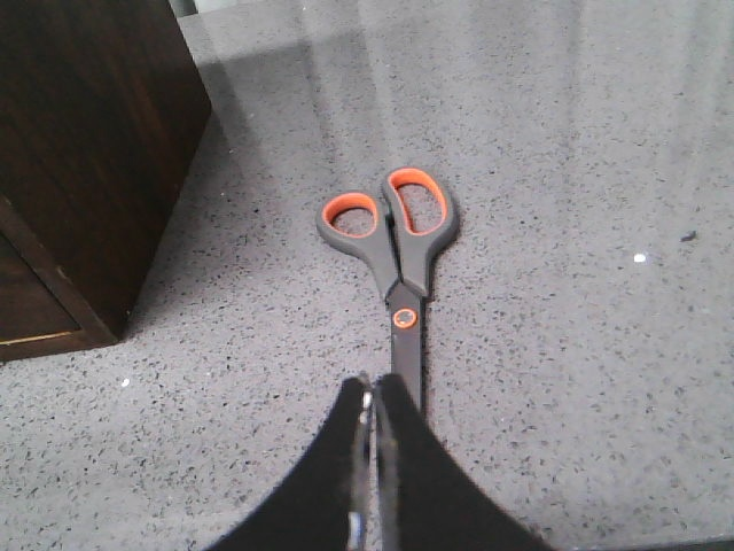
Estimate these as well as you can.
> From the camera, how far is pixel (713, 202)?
0.285 m or so.
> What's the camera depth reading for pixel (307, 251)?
I'd say 0.319 m.
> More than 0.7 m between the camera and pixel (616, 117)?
no
